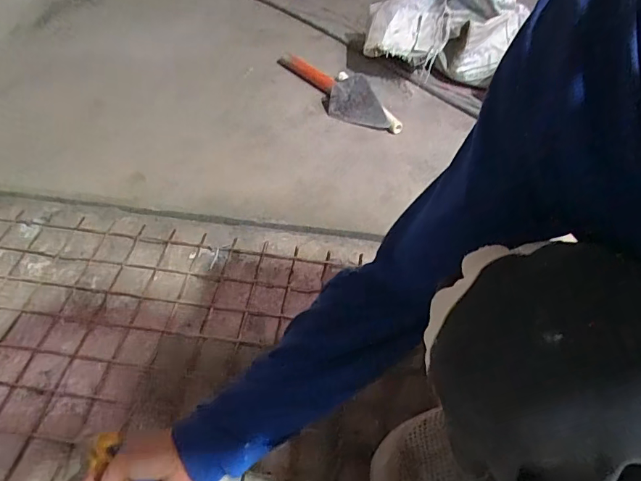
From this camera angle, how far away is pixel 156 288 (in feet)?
2.347

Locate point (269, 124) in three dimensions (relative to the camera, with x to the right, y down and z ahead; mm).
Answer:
(-103, -233, 913)

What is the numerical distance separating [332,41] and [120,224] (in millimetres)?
813

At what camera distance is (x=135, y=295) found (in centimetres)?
70.6

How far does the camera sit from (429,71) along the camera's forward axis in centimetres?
105.0

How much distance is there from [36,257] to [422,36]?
917mm

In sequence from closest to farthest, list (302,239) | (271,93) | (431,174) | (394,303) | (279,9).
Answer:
(394,303) → (302,239) → (431,174) → (271,93) → (279,9)

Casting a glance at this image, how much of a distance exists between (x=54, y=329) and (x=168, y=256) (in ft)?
0.644

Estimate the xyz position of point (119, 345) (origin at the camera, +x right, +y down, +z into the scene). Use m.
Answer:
(-0.287, 0.149, 0.646)

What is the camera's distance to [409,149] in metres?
0.955

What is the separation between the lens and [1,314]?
67.5cm

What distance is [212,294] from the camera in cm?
71.1

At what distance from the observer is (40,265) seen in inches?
29.29

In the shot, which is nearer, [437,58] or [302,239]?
[302,239]

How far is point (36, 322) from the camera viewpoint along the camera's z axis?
0.663 m

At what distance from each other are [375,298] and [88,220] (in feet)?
2.060

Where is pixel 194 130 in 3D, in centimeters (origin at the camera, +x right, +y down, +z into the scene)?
(-28.0, -24.6, 100.9)

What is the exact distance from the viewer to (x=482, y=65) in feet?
3.585

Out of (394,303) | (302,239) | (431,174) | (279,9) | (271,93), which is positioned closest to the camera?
(394,303)

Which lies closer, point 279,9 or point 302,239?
point 302,239

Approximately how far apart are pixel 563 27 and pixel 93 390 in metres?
0.643

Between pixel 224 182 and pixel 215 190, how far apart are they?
2.1 centimetres
